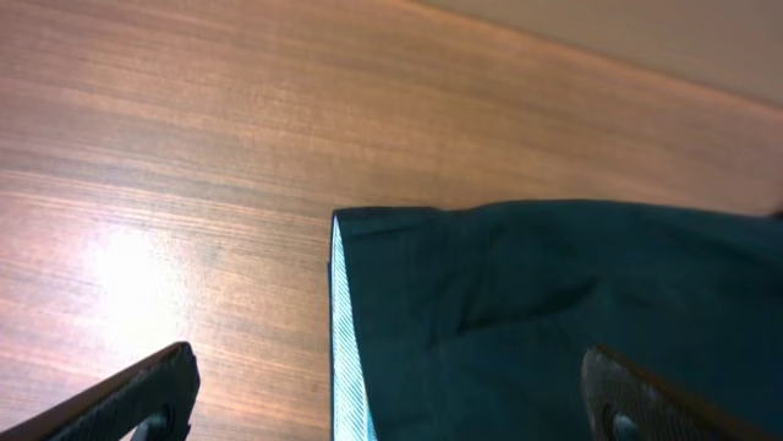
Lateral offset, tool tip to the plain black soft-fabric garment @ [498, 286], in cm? 7.9 cm to the right
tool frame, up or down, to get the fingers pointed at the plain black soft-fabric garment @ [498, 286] down
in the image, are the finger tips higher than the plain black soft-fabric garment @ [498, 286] no
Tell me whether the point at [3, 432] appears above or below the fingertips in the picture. below
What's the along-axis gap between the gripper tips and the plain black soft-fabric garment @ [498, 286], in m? about 0.172 m
